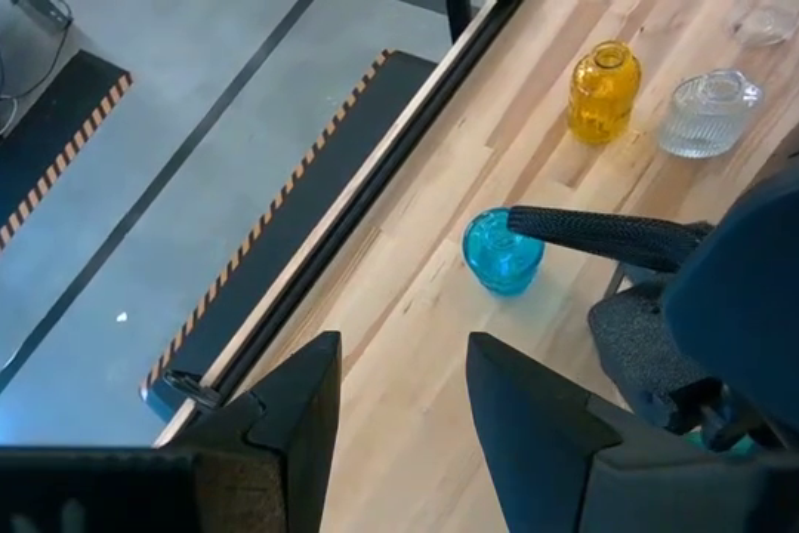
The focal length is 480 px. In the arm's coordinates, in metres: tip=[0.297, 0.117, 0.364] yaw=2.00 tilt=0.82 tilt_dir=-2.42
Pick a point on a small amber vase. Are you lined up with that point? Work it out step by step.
Small amber vase: at (605, 76)
Where the gripper would land, going straight down: (503, 452)
Offset right in the picture ≈ 0.134 m
Offset up in the picture ≈ 0.315 m
Picture right, in the arm's axes = (cos(yaw), sin(yaw)) = (cos(2.00), sin(2.00)) = (-0.416, 0.909)
Picture up, in the arm's axes = (-sin(yaw), cos(yaw)) = (-0.909, -0.416)
Move = offset right · picture right + offset up · picture up = 0.134 · (-0.416, 0.909) + 0.315 · (-0.909, -0.416) = (-0.342, -0.009) m
Target = tip + move = (0.297, 0.117) + (-0.342, -0.009) = (-0.045, 0.108) m
Distance to move = √((-0.342)² + (-0.009)²) = 0.342 m
Lined up (within 0.02 m)? 0.342 ≥ 0.02, so no
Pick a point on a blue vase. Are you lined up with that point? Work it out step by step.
Blue vase: at (503, 253)
Where the gripper would land, going straight down: (503, 452)
Offset right in the picture ≈ 0.022 m
Offset up in the picture ≈ 0.152 m
Picture right, in the arm's axes = (cos(yaw), sin(yaw)) = (cos(2.00), sin(2.00)) = (-0.416, 0.909)
Picture up, in the arm's axes = (-sin(yaw), cos(yaw)) = (-0.909, -0.416)
Move = offset right · picture right + offset up · picture up = 0.022 · (-0.416, 0.909) + 0.152 · (-0.909, -0.416) = (-0.147, -0.043) m
Target = tip + move = (0.297, 0.117) + (-0.147, -0.043) = (0.150, 0.074) m
Distance to move = √((-0.147)² + (-0.043)²) = 0.153 m
Lined up (within 0.02 m)? 0.153 ≥ 0.02, so no
